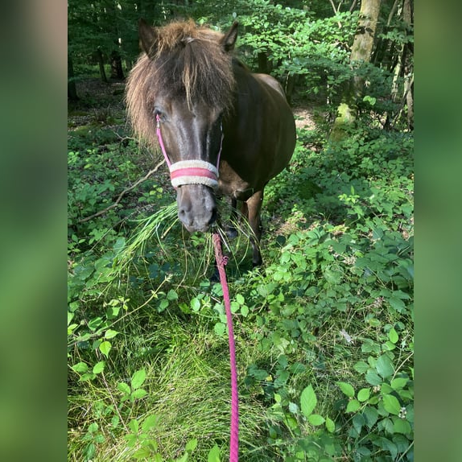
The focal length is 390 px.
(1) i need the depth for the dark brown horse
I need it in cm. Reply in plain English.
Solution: I'd estimate 105.9 cm.
